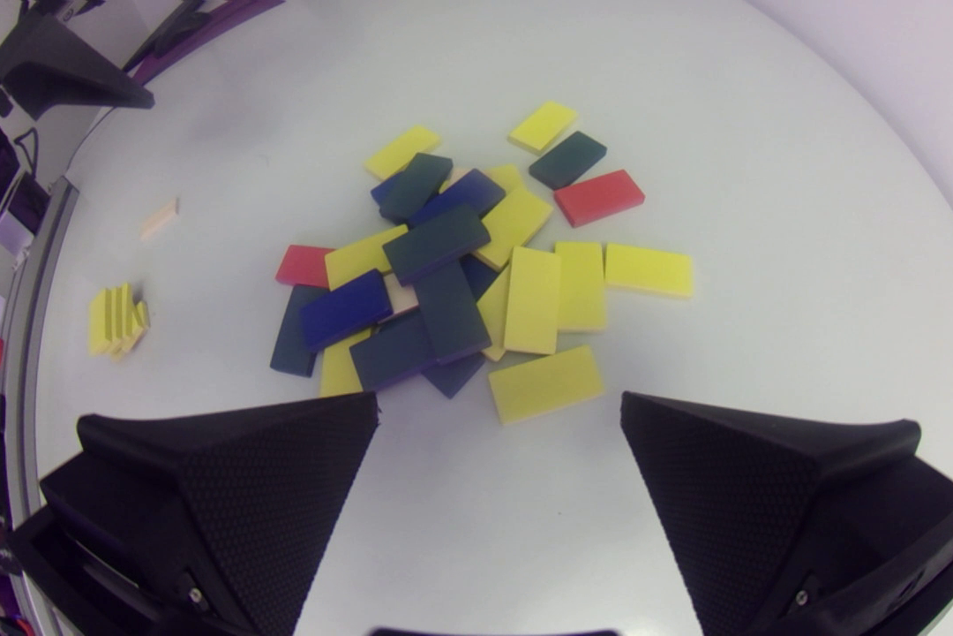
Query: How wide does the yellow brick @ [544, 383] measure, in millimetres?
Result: 21mm
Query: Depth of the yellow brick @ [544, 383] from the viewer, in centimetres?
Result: 15.3cm
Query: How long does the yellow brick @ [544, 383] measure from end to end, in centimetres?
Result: 4.2cm
